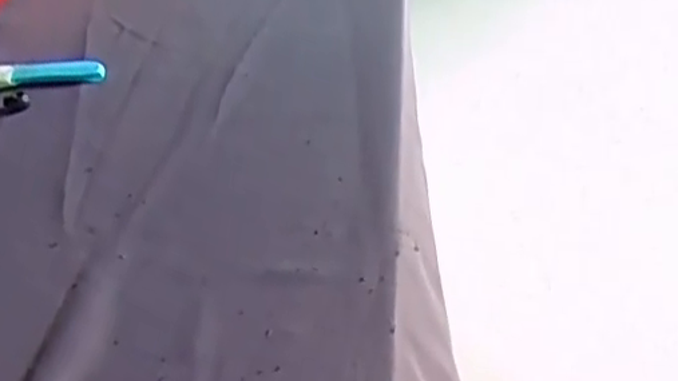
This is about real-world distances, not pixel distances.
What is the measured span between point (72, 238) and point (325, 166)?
16.3 centimetres

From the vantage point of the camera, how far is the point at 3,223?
20.08 inches

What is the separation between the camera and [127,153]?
0.553m

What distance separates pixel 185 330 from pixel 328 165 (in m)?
0.159

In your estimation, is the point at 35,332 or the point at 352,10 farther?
the point at 352,10

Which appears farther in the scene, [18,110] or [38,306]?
[18,110]

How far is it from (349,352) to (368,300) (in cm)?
4.3

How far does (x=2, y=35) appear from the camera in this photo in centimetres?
74.0

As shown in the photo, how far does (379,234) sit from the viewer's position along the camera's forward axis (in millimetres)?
485

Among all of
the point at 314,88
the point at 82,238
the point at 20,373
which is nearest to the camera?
the point at 20,373

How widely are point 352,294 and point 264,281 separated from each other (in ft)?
0.161

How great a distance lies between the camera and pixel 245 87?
629 mm

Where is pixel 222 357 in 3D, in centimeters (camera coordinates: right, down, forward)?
(-5.8, 8.4, 41.0)

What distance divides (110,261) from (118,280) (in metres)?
0.017

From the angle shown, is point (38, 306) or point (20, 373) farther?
point (38, 306)

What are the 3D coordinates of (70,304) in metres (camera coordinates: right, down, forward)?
(-0.147, 0.062, 0.444)

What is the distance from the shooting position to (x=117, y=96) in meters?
0.601

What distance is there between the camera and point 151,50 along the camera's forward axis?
27.35 inches

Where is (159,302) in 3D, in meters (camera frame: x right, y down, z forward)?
(-0.098, 0.061, 0.445)

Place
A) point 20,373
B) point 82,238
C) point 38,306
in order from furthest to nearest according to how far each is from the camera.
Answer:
point 82,238 → point 38,306 → point 20,373

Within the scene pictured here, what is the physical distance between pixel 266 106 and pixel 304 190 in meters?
0.115

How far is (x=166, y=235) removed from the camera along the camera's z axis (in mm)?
485

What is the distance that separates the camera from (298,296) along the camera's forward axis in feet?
1.460
